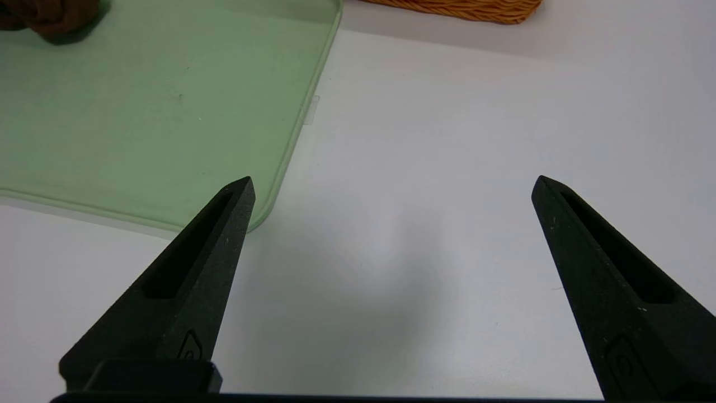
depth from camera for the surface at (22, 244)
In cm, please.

It's roughly 23.8 centimetres from the lens.

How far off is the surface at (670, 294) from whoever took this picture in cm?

Roughly 7.3 centimetres.

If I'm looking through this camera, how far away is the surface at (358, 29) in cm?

Maybe 33.6 centimetres.

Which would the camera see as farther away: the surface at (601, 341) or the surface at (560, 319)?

Farther: the surface at (560, 319)

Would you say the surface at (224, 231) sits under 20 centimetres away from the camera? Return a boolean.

True

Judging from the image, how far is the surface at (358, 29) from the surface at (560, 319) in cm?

About 28.8 centimetres apart.

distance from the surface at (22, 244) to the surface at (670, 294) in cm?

Around 33.1 centimetres, point to point.

